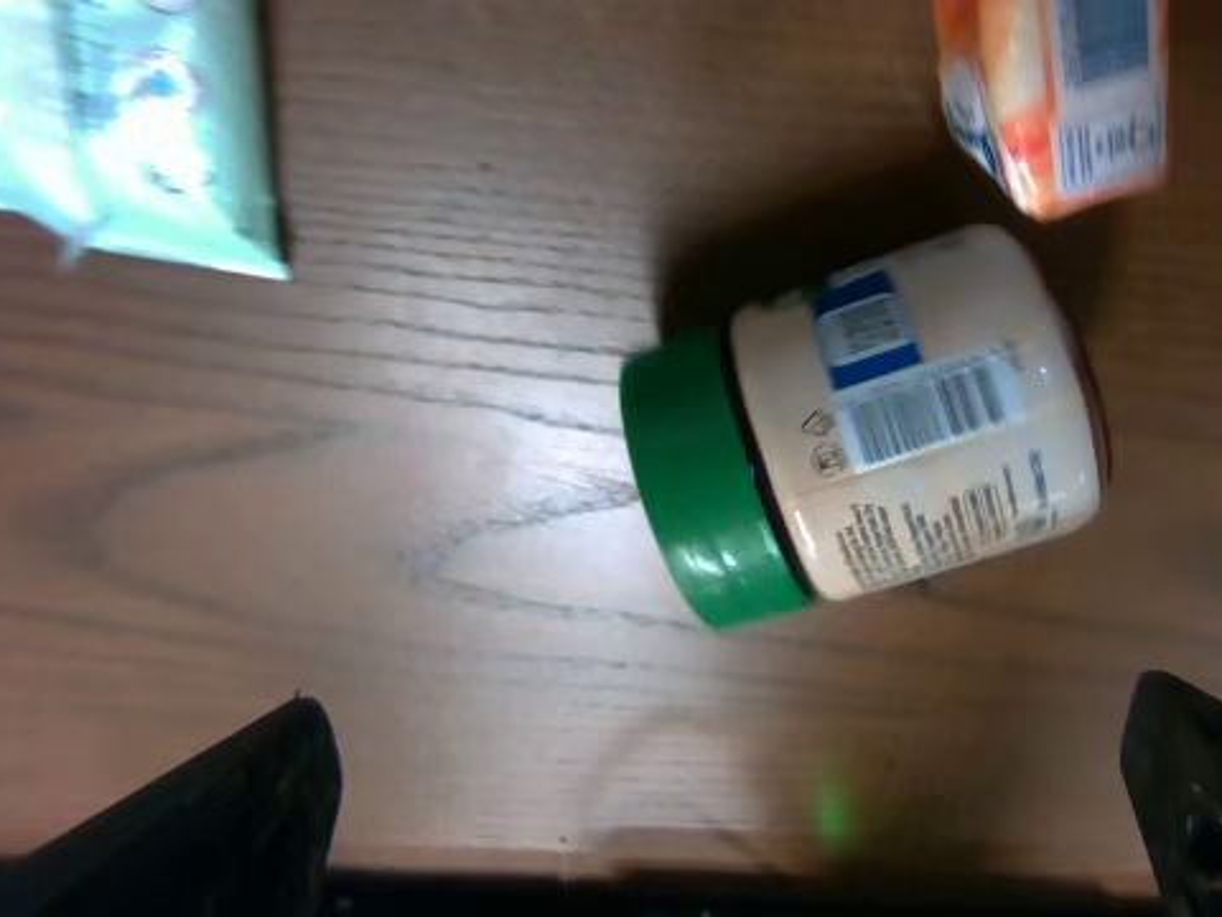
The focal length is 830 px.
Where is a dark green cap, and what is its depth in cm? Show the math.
Pixel: (683, 434)
Edges: (659, 351), (749, 619)
Span in pixels = sqrt((749 - 659)^2 + (619 - 351)^2) = 283 px
Real span: about 5.5 cm
Distance from the camera = focal length * real span / span in pixels = 830 * 5.5 / 283 = 16.1 cm
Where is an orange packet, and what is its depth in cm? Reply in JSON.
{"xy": [1052, 62], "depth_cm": 12.5}
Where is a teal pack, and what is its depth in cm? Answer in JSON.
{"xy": [85, 100], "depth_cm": 15.3}
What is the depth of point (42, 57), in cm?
14.8
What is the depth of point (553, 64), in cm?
17.1
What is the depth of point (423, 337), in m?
0.202
